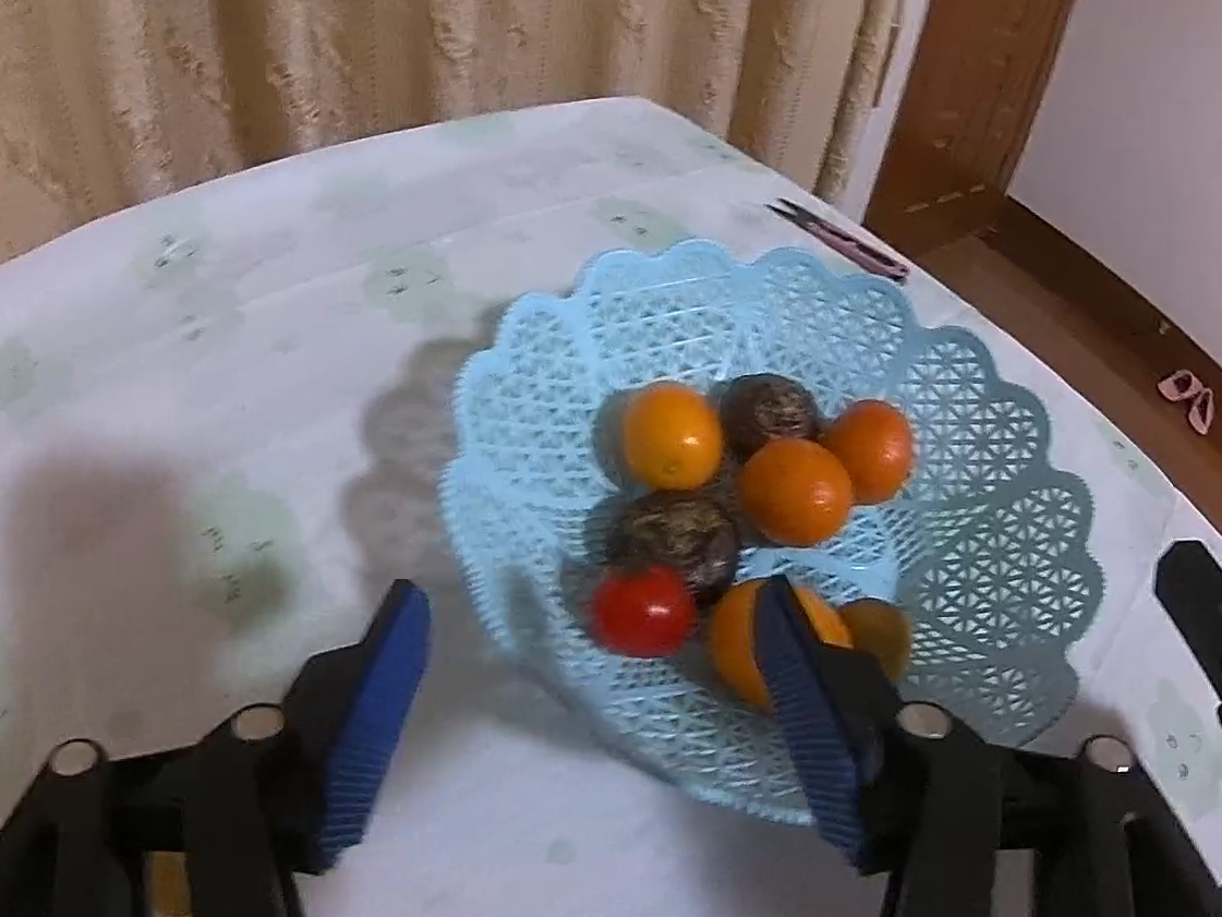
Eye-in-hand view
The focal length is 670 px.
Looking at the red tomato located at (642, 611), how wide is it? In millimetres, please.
About 30 millimeters.

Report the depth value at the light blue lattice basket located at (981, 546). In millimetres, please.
About 212 millimeters.

